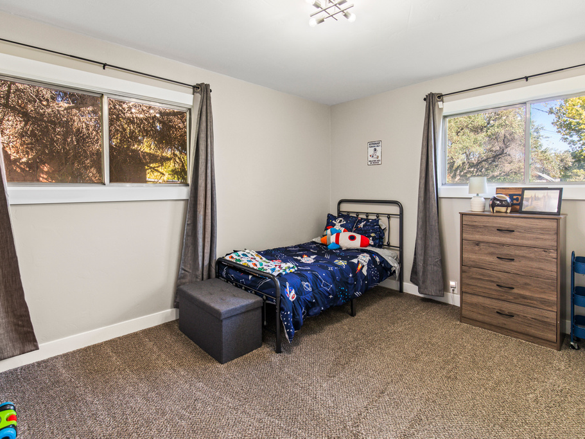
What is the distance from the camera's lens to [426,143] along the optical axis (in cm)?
337

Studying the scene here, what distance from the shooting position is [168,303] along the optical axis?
3.01 meters

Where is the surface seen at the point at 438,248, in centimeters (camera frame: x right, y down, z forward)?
(156, 31, 335)

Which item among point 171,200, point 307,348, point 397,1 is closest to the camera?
point 397,1

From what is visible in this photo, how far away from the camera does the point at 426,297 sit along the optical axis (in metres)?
3.59

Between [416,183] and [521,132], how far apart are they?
3.49 feet

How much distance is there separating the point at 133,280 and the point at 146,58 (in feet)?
6.44

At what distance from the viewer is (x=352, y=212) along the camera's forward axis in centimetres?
431

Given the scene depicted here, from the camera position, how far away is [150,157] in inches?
114

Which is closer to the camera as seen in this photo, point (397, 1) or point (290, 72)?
point (397, 1)

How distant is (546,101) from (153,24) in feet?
11.1

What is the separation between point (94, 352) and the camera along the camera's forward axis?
7.95 ft

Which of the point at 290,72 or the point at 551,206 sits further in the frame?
the point at 290,72

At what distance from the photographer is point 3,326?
2122mm

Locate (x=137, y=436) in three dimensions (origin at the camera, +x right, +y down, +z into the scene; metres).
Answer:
(-0.80, 1.12, 1.62)

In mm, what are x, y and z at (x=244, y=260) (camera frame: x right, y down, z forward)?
(-444, 378, 2876)

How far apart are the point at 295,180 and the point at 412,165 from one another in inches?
56.4

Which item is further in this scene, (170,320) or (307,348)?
(170,320)

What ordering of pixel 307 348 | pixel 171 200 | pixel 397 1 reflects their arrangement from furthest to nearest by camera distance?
pixel 171 200
pixel 307 348
pixel 397 1

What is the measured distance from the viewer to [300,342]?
2589 millimetres

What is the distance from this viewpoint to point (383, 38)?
2480mm

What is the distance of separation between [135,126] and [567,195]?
12.5 feet

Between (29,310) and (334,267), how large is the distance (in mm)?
2379
